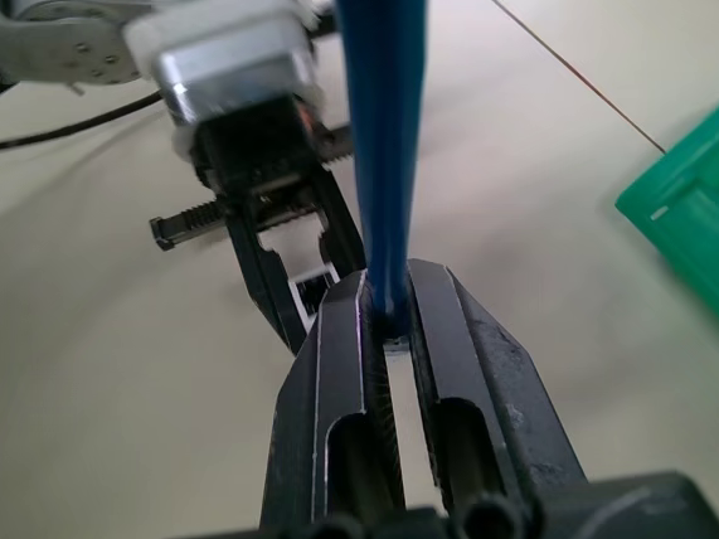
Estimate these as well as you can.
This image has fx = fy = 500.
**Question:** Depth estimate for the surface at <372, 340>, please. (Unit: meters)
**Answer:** Somewhere near 0.077 m.

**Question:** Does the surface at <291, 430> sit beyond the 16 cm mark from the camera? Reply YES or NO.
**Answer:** NO

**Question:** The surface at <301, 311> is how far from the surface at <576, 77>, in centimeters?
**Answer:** Roughly 22.2 cm.

